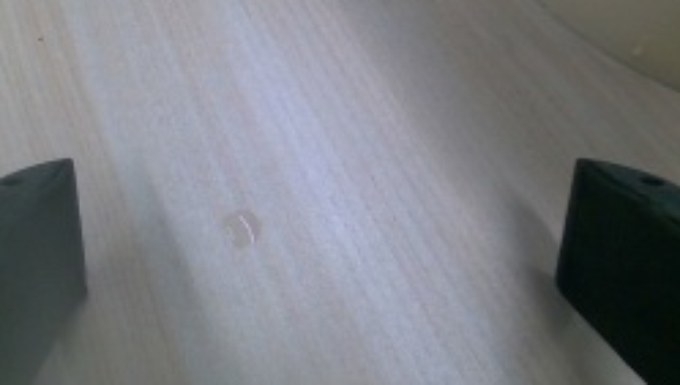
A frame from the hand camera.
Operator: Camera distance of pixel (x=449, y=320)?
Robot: Approximately 4.0 inches.
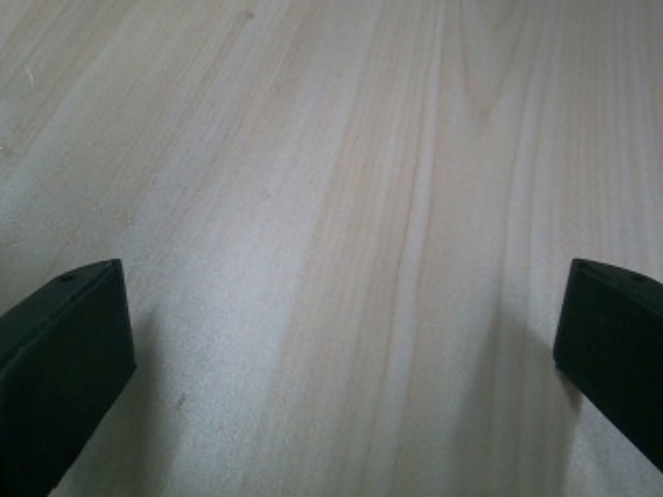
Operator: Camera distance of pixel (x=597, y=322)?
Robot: Approximately 3.0 inches.
